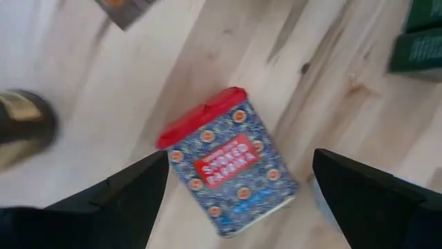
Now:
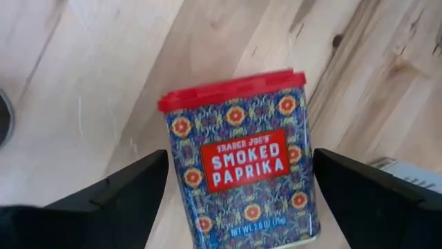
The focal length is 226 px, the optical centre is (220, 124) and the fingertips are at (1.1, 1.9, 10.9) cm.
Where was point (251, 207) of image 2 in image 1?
[242, 190]
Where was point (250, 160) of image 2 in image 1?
[229, 160]
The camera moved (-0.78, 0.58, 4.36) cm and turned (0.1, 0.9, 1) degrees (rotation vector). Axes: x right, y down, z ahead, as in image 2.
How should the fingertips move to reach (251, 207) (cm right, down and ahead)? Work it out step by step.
Match in image 1: (242, 190)
Lens distortion: small
With the camera's turn undone = (242, 190) rotated by (-0.1, -0.9, -1) degrees = (240, 190)
Parallax in y = 190 − 207 = -17 px
Pixels from centre = 190 − 124 = 66 px
Depth = (focal length × move down − pixels from centre × move ahead) / parallax = (226 × 0.58 − 66 × 4.36) / (-17) = (131.08 − 287.76) / (-17) = -156.68 / (-17) = 9.2 cm
Right of the camera = (x − centre x) × depth / focal length = (251 − 220) × 9.2 / 226 = 1.3 cm
Down from the camera = (y − centre y) × depth / focal length = (207 − 124) × 9.2 / 226 = 3.4 cm
Offset = (right, down, depth) − fingertips = (1.3, 3.4, 9.2) − (1.1, 1.9, 10.9) = (0.2, 1.5, -1.7) cm
Would closing now pinch that exact spot? yes
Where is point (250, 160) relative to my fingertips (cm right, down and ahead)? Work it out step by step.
Match in image 1: (229, 160)
Lens distortion: small
With the camera's turn undone = (229, 160) rotated by (-0.1, -0.9, -1) degrees = (226, 160)
Parallax in x = 226 − 250 = -24 px
Pixels from centre = 226 − 220 = 6 px
Depth = (focal length × move right − pixels from centre × move ahead) / parallax = (226 × (-0.78) − 6 × 4.36) / (-24) = (-176.28 − 26.16) / (-24) = -202.44 / (-24) = 8.4 cm
Right of the camera = (x − centre x) × depth / focal length = (250 − 220) × 8.4 / 226 = 1.1 cm
Down from the camera = (y − centre y) × depth / focal length = (160 − 124) × 8.4 / 226 = 1.3 cm
Offset = (right, down, depth) − fingertips = (1.1, 1.3, 8.4) − (1.1, 1.9, 10.9) = (0.0, -0.6, -2.5) cm
Would closing now pinch that exact spot? maybe
